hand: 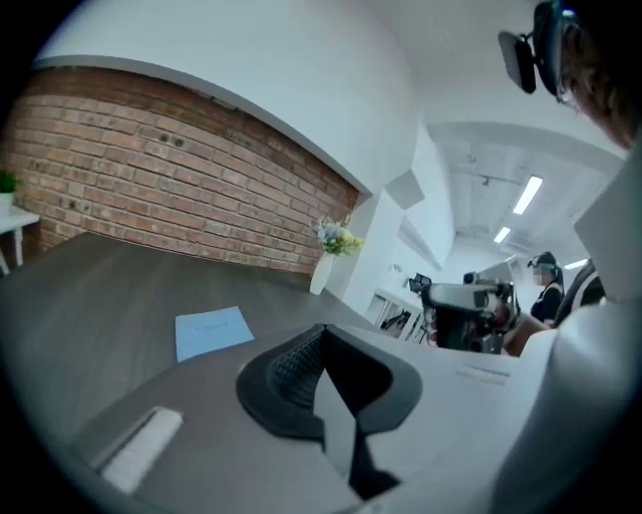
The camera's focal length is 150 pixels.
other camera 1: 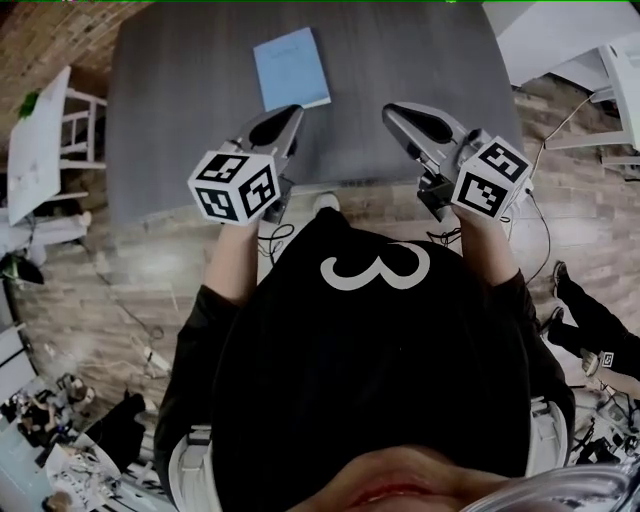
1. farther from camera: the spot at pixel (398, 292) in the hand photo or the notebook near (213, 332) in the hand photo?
the spot at pixel (398, 292) in the hand photo
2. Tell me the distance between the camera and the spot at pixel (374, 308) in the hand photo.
1.612 meters
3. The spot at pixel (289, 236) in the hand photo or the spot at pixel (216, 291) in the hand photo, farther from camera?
the spot at pixel (289, 236) in the hand photo
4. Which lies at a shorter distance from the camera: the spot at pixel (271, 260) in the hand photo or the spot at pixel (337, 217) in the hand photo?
the spot at pixel (271, 260) in the hand photo
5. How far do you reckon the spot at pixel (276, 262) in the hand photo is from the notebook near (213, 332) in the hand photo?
0.580 meters
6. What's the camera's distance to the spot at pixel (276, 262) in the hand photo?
0.826 meters
